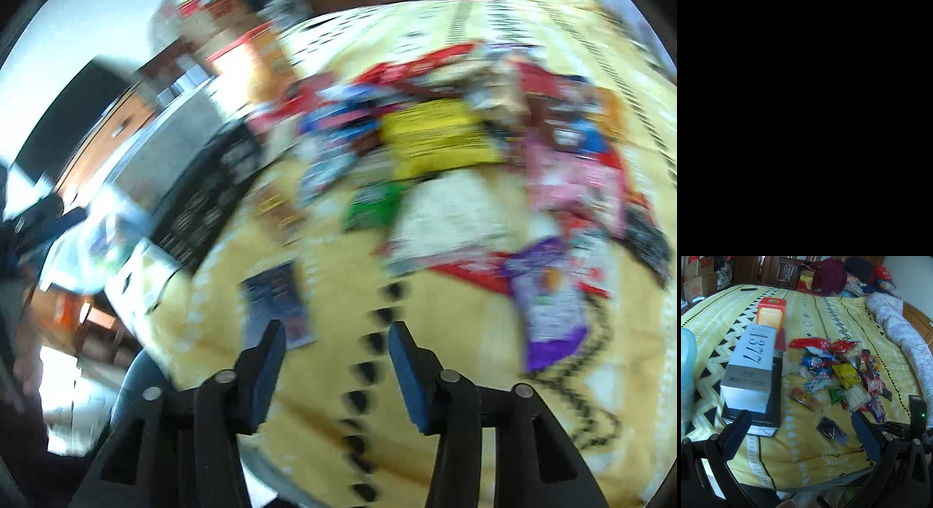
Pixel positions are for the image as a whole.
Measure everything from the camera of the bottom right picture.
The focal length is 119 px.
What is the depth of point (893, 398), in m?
0.380
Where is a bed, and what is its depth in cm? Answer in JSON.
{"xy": [821, 459], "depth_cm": 21.0}
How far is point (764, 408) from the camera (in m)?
0.159
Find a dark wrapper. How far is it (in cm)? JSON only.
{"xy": [831, 430], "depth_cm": 24.8}
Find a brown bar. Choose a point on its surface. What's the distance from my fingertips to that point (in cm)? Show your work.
Where the fingertips would meet: at (799, 410), depth: about 13.1 cm
Brown bar: at (803, 398), depth: about 28.1 cm
Ahead = object depth - fingertip depth = 28.1 - 13.1 = 15.0 cm
Right of the fingertips: about 0.9 cm
Down from the fingertips: about 1.1 cm
Distance = sqrt(ahead^2 + right^2 + down^2) = sqrt(15.0^2 + 0.9^2 + 1.1^2) = 15.1 cm
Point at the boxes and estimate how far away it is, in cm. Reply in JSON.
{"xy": [755, 364], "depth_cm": 14.7}
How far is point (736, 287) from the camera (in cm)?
74.7
